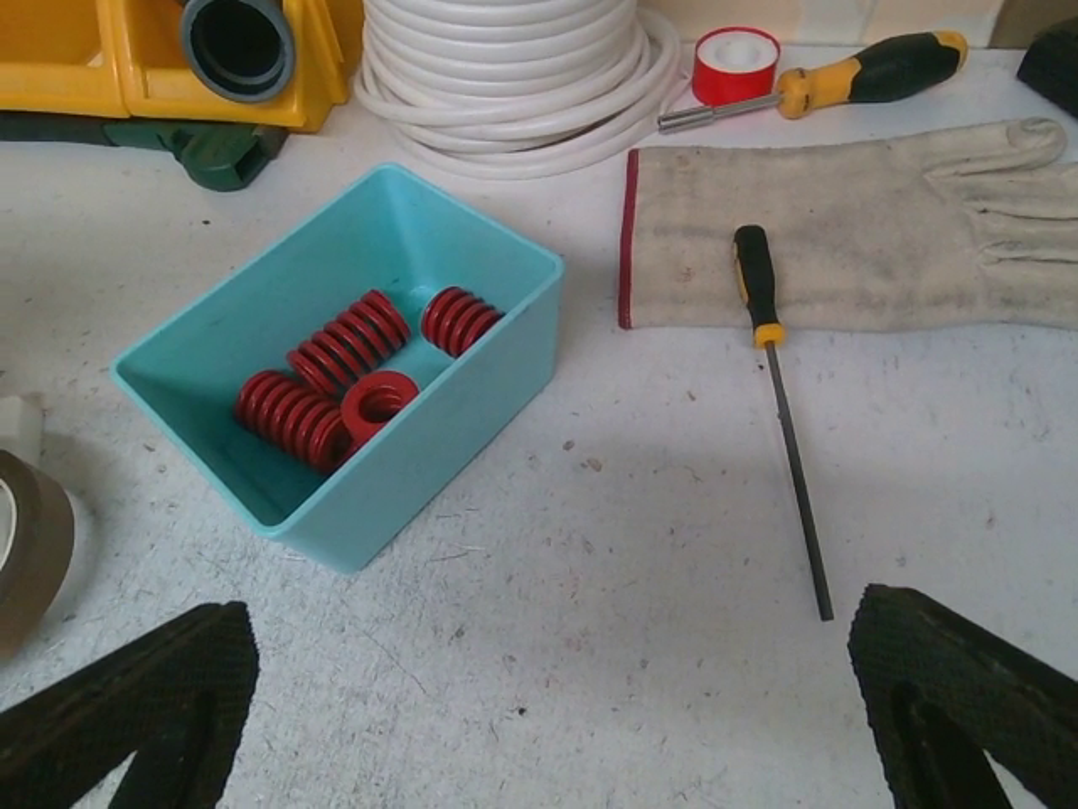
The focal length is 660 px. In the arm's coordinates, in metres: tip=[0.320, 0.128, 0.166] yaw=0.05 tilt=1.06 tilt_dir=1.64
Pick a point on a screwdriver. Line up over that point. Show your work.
Screwdriver: pixel (753, 265)
Spot straight below the gripper: (570, 750)
Offset right in the image ≈ 0.090 m
Offset up in the image ≈ 0.190 m
Image right, in the arm's axes = (cos(yaw), sin(yaw)) = (cos(0.05), sin(0.05)) = (0.999, 0.050)
Image up, in the arm's axes = (-sin(yaw), cos(yaw)) = (-0.050, 0.999)
Move = offset right · image right + offset up · image up = 0.090 · (0.999, 0.050) + 0.190 · (-0.050, 0.999) = (0.080, 0.194) m
New position = tip + move = (0.320, 0.128) + (0.080, 0.194) = (0.400, 0.322) m
Distance to move = √(0.080² + 0.194²) = 0.210 m
Already lined up (within 0.02 m)? 0.210 ≥ 0.02, so no
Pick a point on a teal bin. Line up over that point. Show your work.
Teal bin: pixel (394, 235)
Spot straight below the gripper: (570, 750)
Offset right in the image ≈ -0.076 m
Offset up in the image ≈ 0.215 m
Image right, in the arm's axes = (cos(yaw), sin(yaw)) = (cos(0.05), sin(0.05)) = (0.999, 0.050)
Image up, in the arm's axes = (-sin(yaw), cos(yaw)) = (-0.050, 0.999)
Move = offset right · image right + offset up · image up = -0.076 · (0.999, 0.050) + 0.215 · (-0.050, 0.999) = (-0.087, 0.211) m
New position = tip + move = (0.320, 0.128) + (-0.087, 0.211) = (0.233, 0.339) m
Distance to move = √((-0.087)² + 0.211²) = 0.228 m
Already lined up (within 0.02 m)? 0.228 ≥ 0.02, so no
